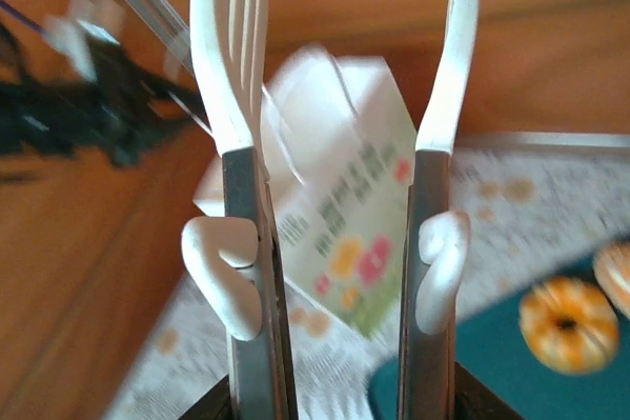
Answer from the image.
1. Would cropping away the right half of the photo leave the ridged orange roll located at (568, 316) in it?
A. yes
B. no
B.
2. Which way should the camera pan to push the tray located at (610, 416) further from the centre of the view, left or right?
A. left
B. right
A.
